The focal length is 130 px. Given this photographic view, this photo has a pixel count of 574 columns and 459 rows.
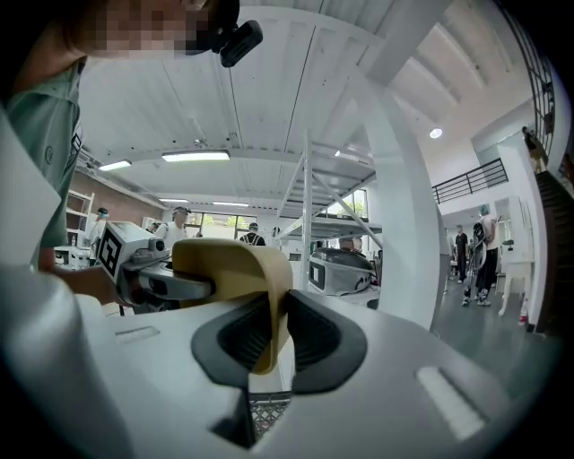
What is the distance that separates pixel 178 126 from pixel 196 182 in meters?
2.115

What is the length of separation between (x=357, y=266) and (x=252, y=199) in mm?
4022

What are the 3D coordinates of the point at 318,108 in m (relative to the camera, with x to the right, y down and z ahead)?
(0.408, -1.407, 1.312)

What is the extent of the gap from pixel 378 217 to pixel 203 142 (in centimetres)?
595.0

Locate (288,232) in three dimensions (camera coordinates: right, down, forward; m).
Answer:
(0.029, 0.061, 1.167)

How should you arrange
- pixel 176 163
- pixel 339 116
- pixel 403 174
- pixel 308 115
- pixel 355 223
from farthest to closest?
pixel 176 163, pixel 308 115, pixel 339 116, pixel 355 223, pixel 403 174

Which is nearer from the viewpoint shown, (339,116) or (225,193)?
(339,116)

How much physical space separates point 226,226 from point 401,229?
18.432ft

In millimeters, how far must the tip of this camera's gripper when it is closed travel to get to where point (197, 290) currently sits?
96

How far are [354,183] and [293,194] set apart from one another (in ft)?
2.102

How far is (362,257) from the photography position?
0.756 meters

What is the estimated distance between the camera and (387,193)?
638 mm

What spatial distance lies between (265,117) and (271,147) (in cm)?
60.7

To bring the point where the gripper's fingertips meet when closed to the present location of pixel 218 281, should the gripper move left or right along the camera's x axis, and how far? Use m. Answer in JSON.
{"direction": "left", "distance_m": 0.074}

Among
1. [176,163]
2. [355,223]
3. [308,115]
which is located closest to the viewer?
[355,223]

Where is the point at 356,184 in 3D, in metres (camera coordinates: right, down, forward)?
(0.647, -0.375, 1.117)

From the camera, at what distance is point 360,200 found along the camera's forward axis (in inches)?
202.96

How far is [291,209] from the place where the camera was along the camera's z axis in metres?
2.022

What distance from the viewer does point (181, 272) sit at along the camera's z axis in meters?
0.145

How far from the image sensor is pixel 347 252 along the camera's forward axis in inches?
29.60

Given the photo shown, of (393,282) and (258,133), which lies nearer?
(393,282)

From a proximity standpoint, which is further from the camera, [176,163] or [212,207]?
[212,207]

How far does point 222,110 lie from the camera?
1.346 meters

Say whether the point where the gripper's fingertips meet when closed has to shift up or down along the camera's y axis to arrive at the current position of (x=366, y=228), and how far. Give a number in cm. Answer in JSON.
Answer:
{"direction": "up", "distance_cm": 3.8}

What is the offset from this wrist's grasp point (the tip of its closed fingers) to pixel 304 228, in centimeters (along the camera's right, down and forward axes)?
(10.0, -4.1, 53.7)

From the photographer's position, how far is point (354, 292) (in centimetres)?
68.7

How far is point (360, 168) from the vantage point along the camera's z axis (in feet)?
2.874
